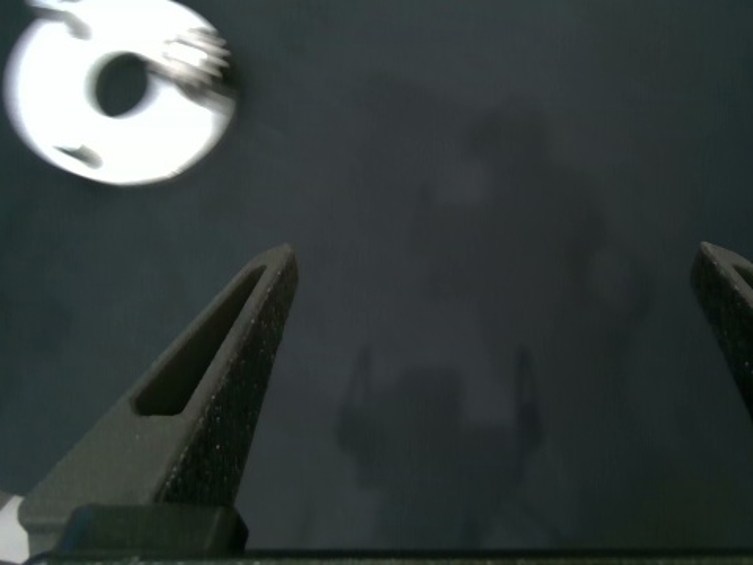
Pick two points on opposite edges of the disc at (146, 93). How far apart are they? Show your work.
Physical span ≈ 15.2 cm
Edge pixels: (5, 93), (229, 93)
Apparent span = 229 - 5 = 224 px
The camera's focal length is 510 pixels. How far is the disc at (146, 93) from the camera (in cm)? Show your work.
Depth = focal length * physical span / apparent span = 510 * 15.2 / 224 = 34.6 cm
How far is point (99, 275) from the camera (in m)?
0.337
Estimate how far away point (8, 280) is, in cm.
33.3
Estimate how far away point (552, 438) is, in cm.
34.5
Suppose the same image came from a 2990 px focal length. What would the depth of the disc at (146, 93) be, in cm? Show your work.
Depth = focal length * physical span / apparent span = 2990 * 15.2 / 224 = 202.9 cm
